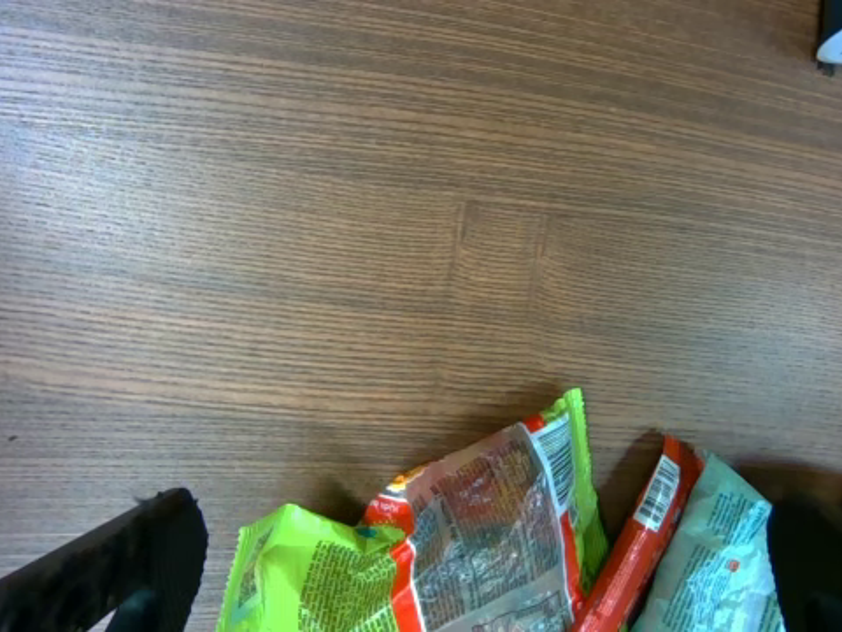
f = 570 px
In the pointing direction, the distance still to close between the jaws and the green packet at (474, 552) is 8.7 centimeters.
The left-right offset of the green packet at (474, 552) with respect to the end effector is 0.5 centimeters to the left.
